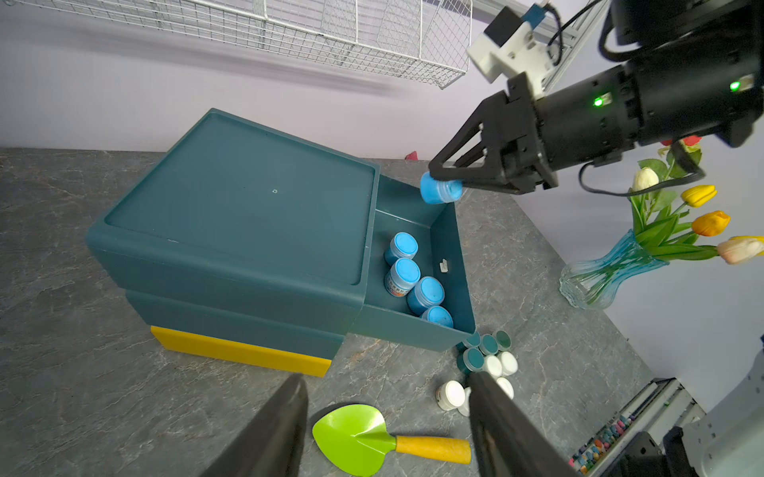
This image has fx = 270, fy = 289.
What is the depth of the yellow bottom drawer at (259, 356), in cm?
30.9
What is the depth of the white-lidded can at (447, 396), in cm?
41.0
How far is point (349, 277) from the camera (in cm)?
23.8
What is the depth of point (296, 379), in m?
0.090
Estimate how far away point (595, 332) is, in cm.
62.6
